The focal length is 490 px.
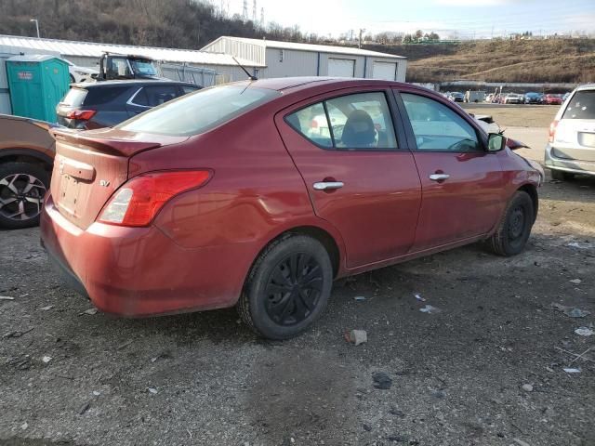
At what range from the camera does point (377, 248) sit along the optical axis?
360 centimetres

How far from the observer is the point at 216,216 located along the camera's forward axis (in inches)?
106

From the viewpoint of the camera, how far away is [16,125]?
17.5ft

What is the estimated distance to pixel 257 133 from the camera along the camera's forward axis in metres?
2.95

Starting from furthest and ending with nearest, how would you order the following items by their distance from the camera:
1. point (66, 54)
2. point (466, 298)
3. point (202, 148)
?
point (66, 54) > point (466, 298) > point (202, 148)

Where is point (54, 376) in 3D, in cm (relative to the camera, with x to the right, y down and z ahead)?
(-136, 86, 277)

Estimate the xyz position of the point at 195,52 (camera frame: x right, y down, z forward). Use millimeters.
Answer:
(-9704, -16261, 47062)

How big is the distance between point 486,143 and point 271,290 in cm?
253

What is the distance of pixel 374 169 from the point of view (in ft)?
11.3

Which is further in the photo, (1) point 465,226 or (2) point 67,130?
(1) point 465,226

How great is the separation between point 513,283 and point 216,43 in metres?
56.4

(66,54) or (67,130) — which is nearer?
(67,130)

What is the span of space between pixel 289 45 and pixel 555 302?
163 ft

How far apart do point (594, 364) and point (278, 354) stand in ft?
6.42

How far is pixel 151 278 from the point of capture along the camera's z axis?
2.61 metres

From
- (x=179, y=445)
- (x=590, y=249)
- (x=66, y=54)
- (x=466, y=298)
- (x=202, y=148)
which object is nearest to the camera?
(x=179, y=445)

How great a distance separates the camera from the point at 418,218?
12.4ft

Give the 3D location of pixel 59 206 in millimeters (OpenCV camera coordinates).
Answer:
(-1524, -104, 3168)

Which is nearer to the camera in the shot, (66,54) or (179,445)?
(179,445)

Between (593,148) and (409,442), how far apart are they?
24.5 ft

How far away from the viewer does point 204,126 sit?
3.00 m

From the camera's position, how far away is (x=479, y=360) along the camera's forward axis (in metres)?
3.06

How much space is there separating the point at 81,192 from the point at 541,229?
17.8 feet
